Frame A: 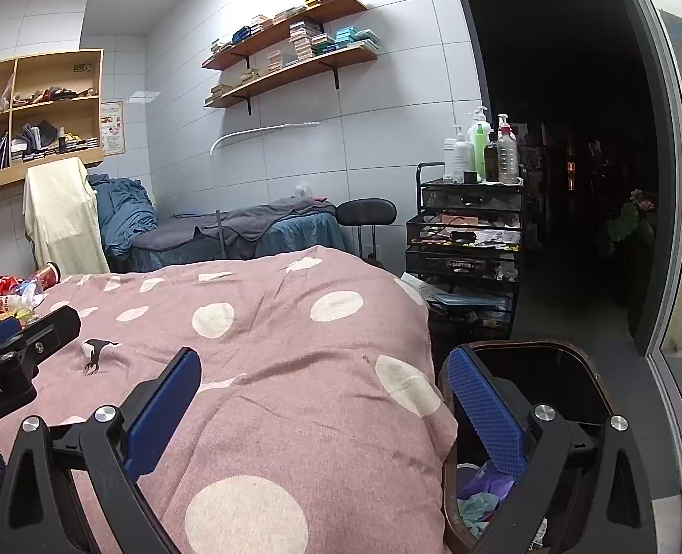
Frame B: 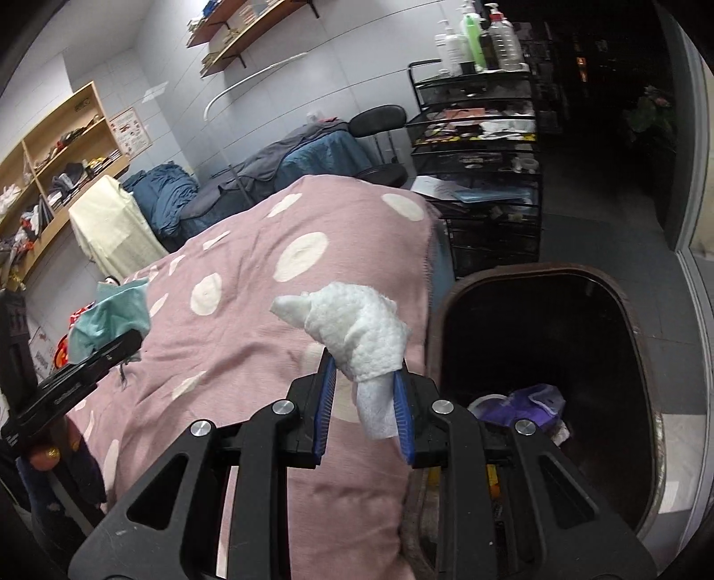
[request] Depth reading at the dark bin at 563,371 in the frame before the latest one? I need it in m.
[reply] Around 0.33 m.
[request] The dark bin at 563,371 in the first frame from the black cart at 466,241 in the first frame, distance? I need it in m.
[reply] About 0.50 m apart.
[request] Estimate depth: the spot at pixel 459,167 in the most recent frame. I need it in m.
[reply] Approximately 0.60 m.
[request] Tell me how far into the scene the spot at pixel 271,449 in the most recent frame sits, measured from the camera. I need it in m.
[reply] 0.06 m or so.
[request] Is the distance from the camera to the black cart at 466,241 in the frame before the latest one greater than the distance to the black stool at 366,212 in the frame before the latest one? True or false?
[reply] false
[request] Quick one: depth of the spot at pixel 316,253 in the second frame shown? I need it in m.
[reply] 0.29 m from the camera.
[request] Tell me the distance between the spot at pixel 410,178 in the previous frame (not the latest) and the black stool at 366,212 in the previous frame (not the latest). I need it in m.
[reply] Best guess: 0.28 m.
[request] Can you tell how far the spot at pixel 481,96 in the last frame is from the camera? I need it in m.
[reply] Roughly 0.55 m from the viewpoint.
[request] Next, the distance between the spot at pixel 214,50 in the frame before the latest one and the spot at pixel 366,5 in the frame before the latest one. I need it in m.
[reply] Roughly 1.03 m.
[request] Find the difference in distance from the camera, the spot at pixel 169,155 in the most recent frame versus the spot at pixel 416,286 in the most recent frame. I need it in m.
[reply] My estimate is 1.96 m.
